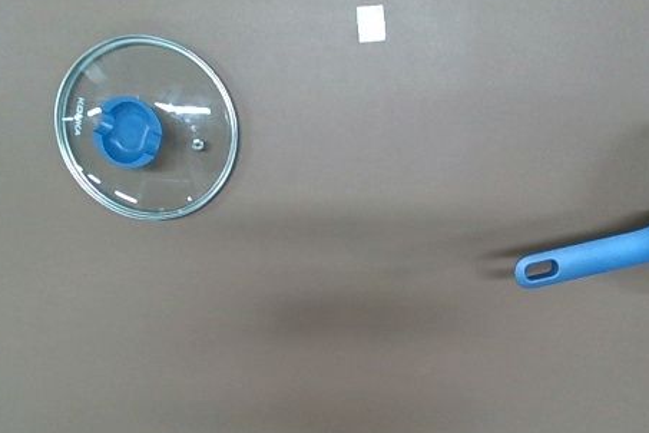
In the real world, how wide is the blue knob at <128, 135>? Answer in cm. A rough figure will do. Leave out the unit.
6
